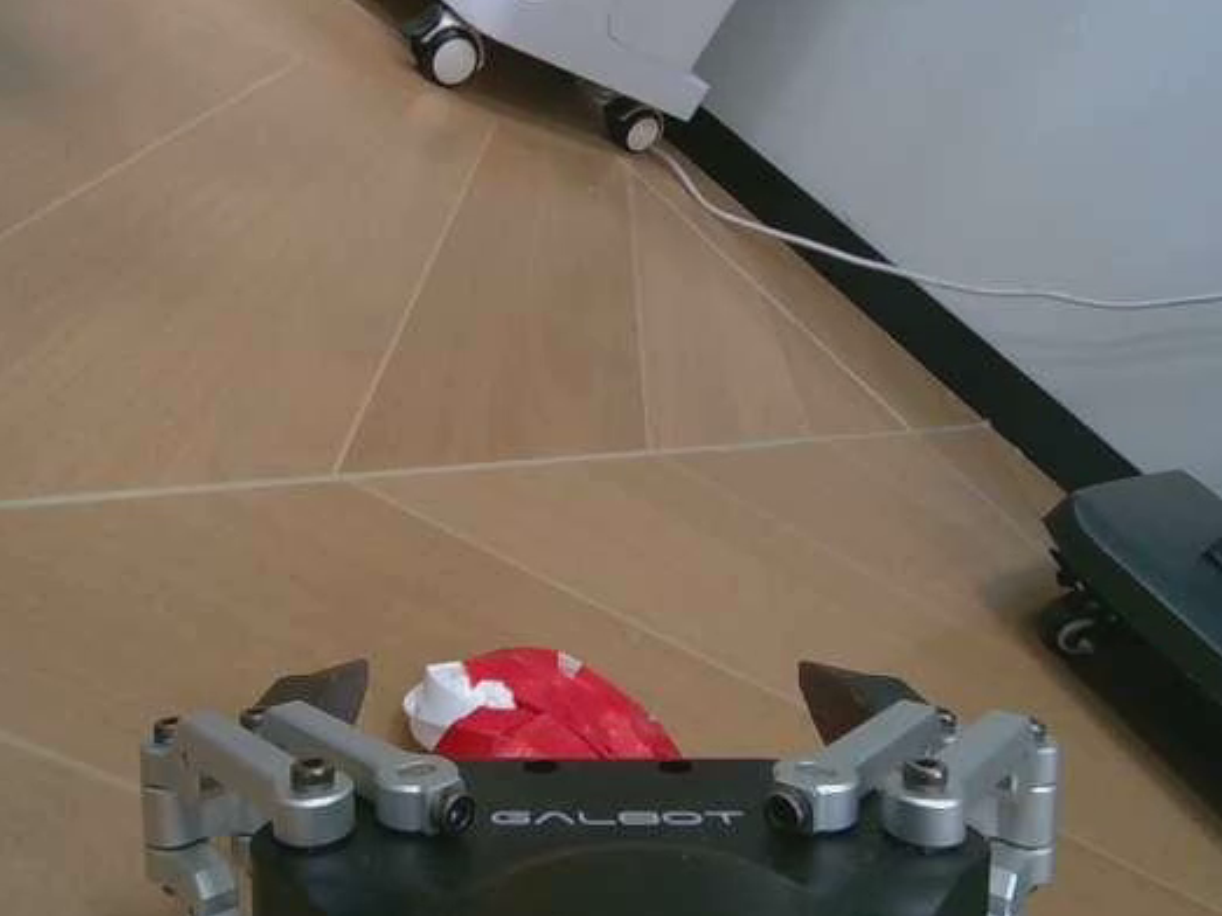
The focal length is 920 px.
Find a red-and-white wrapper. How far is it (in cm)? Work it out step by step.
Location: (522, 709)
Opposite edges: (407, 704), (641, 704)
Span in pixels = 641 - 407 = 234 px
Physical span ≈ 6.6 cm
Depth = focal length * physical span / span in pixels = 920 * 6.6 / 234 = 25.9 cm
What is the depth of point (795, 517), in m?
0.521
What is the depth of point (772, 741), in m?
0.355
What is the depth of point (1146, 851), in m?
0.447
